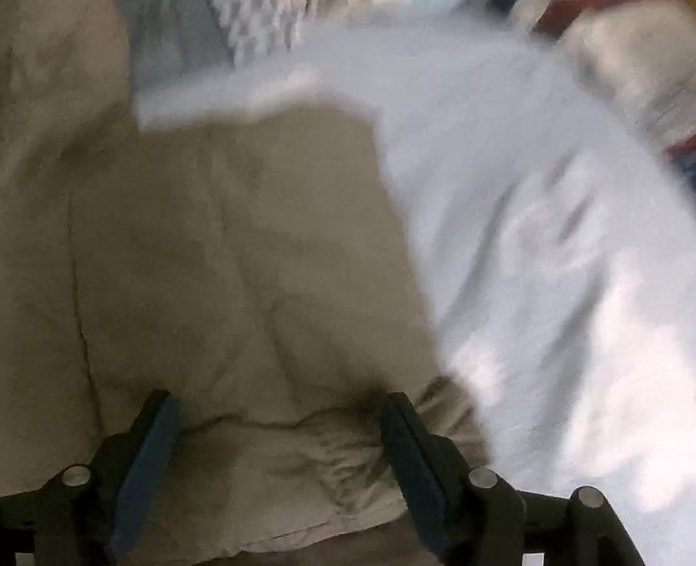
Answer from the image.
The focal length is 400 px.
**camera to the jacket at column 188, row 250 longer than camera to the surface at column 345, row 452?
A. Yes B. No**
A

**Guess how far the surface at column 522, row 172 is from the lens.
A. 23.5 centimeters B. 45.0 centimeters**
A

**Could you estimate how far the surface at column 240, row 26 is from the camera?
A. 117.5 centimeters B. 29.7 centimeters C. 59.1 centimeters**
B

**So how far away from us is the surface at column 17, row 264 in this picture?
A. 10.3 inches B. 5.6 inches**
B

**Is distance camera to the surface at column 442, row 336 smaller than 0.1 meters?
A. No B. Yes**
A

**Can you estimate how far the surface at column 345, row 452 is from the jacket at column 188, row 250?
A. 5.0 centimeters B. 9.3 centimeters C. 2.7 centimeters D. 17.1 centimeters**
B

